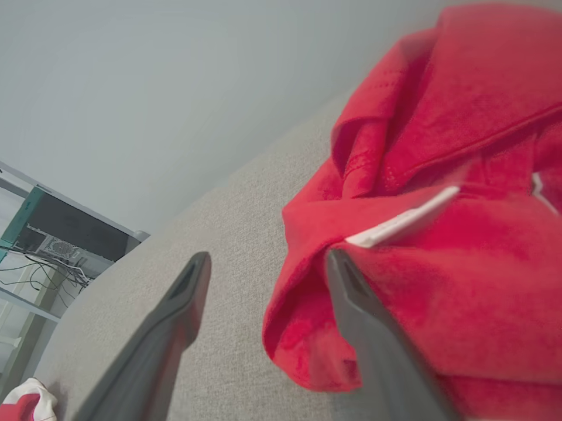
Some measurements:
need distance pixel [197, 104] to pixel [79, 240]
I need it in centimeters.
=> 83.3 centimeters
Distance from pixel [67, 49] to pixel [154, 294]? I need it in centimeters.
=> 41.7 centimeters
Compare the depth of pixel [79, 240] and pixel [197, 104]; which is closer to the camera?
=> Pixel [197, 104]
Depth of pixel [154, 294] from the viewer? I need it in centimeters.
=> 31.7 centimeters
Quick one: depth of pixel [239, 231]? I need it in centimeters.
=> 27.0 centimeters
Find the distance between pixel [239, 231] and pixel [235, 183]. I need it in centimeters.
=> 9.7 centimeters
